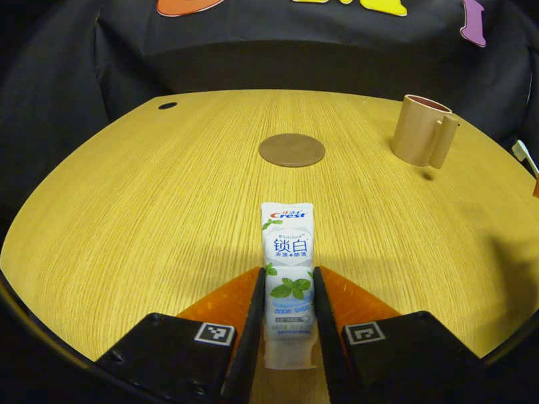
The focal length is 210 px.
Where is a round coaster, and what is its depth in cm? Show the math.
Position in the image: (285, 149)
Endpoints: (258, 150), (324, 150)
Size in the image = 324 - 258 = 66 px
Actual size: about 9.2 cm
Depth = focal length * actual size / size in the image = 210 * 9.2 / 66 = 29.3 cm
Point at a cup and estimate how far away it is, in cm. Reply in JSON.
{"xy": [425, 129], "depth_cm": 22.8}
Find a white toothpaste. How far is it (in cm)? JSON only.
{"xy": [285, 218], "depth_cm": 14.2}
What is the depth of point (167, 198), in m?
0.21
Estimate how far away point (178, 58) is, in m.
0.46
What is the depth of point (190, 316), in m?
0.08
